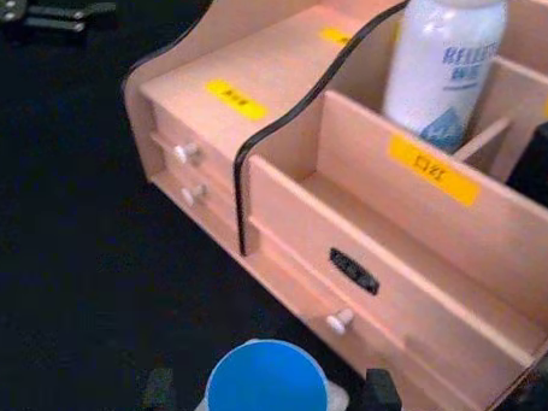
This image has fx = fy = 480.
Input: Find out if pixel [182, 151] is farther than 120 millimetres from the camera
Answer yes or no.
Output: Yes.
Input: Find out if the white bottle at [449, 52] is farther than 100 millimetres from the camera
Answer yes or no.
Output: Yes.
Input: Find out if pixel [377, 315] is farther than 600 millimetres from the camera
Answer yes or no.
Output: No.
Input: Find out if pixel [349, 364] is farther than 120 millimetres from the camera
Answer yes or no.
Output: Yes.
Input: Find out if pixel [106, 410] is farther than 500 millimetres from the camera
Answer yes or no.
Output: No.
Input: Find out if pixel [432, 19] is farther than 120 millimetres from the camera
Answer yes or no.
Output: Yes.
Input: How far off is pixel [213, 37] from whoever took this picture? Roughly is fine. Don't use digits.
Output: Three hundred thirty-four millimetres.
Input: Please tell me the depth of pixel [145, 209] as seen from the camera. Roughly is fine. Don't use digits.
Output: Three hundred forty-seven millimetres.
